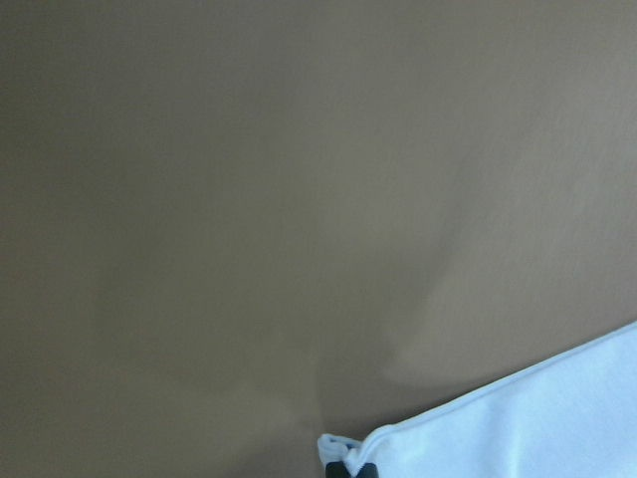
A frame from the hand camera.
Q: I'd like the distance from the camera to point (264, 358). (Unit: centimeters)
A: About 18.2 cm
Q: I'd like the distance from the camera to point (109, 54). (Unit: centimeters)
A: About 18.6 cm
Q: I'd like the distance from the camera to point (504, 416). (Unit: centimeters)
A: About 18.6 cm
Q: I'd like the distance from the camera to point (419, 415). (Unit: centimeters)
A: About 18.4 cm
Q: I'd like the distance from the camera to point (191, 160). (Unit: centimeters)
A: About 18.5 cm
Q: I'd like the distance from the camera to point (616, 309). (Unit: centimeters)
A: About 19.1 cm
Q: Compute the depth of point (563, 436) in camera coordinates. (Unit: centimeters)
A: About 18.7 cm
